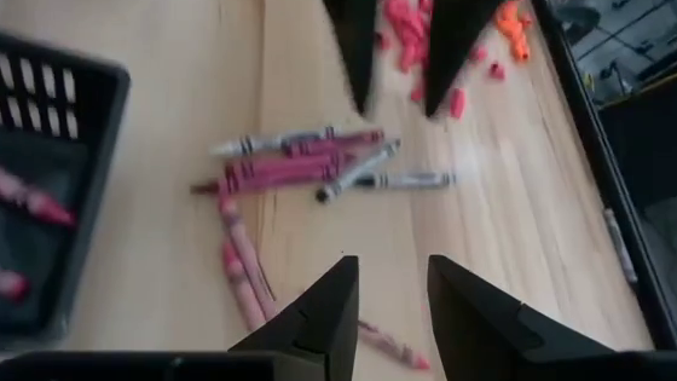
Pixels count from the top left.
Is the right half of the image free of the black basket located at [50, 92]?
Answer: yes
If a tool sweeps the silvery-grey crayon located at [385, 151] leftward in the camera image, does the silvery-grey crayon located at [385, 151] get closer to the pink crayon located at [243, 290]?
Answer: yes
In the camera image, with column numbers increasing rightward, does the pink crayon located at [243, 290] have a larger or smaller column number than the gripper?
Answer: smaller
